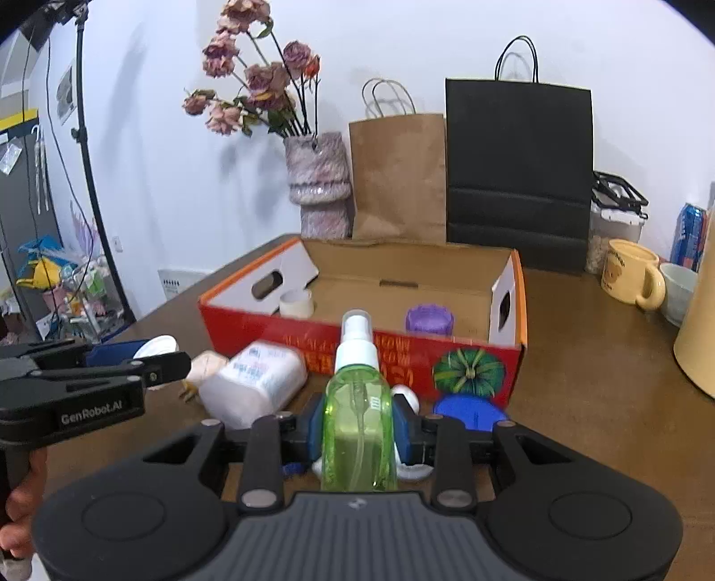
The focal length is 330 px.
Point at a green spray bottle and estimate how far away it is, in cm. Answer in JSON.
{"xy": [358, 440], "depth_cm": 11.4}
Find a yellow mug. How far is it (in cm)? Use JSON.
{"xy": [631, 273], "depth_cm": 37.5}
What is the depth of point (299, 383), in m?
0.302
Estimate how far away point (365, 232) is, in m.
0.693
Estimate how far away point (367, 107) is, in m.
0.611
